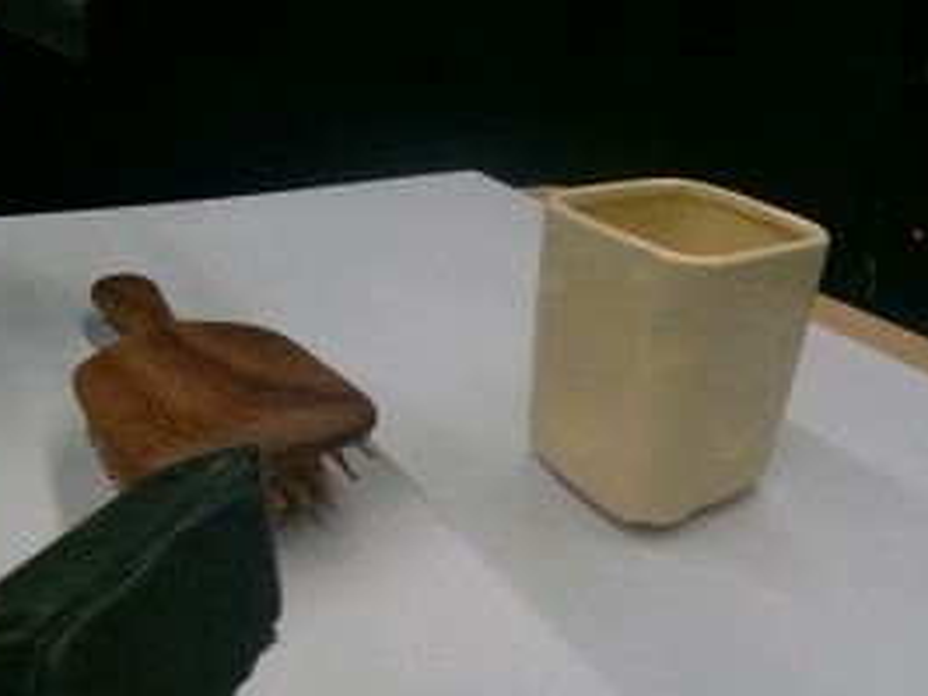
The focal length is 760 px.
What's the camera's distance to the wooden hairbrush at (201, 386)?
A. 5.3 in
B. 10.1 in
B
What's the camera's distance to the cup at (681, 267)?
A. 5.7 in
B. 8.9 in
B
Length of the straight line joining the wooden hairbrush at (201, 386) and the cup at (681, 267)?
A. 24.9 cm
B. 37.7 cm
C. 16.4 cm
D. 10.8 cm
C
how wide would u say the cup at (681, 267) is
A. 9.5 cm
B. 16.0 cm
A
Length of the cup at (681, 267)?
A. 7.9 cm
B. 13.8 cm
B
